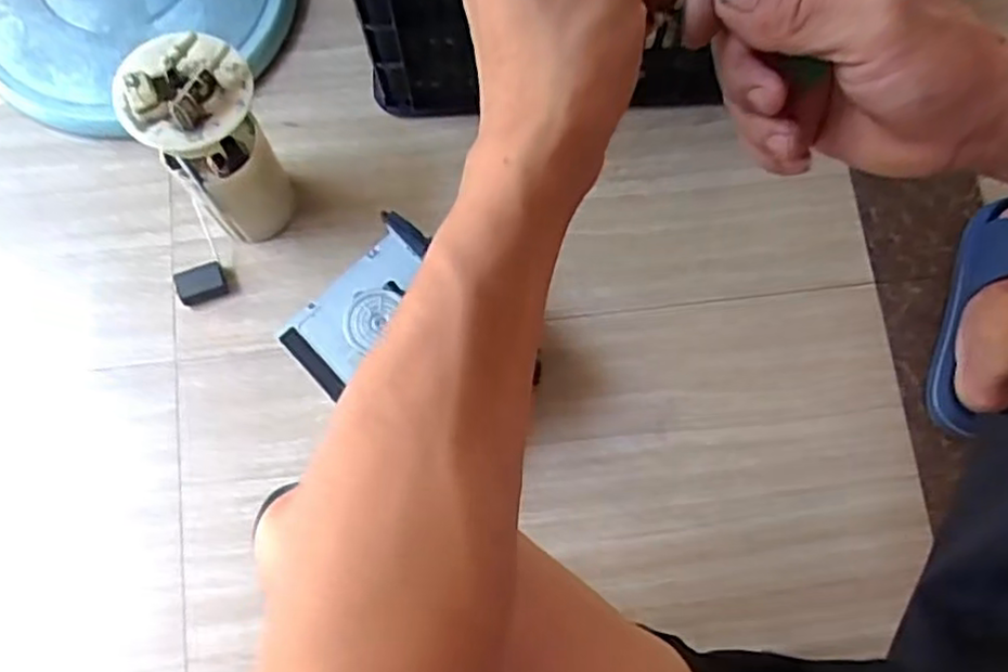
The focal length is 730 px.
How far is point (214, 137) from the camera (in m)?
0.711
